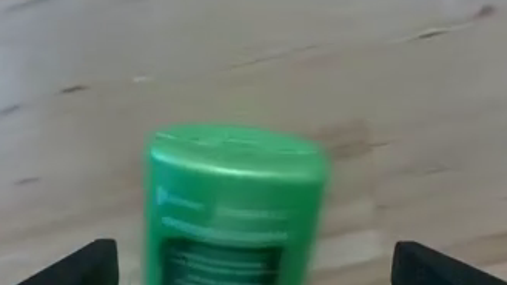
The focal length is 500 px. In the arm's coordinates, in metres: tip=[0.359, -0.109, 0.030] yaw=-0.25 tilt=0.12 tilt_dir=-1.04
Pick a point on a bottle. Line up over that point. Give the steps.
Bottle: at (238, 176)
Where the gripper would land: (254, 265)
Offset right in the image ~ -0.005 m
Offset up in the image ~ 0.024 m
Image right, in the arm's axes = (cos(yaw), sin(yaw)) = (cos(-0.25), sin(-0.25)) = (0.969, -0.247)
Image up, in the arm's axes = (-sin(yaw), cos(yaw)) = (0.247, 0.969)
Move = offset right * image right + offset up * image up = -0.005 * (0.969, -0.247) + 0.024 * (0.247, 0.969) = (0.001, 0.024) m
Goal = tip + move = (0.359, -0.109) + (0.001, 0.024) = (0.360, -0.085) m
Length of the move = sqrt(0.001**2 + 0.024**2) = 0.024 m
Lined up already (within 0.02 m)? 0.024 >= 0.02, so no
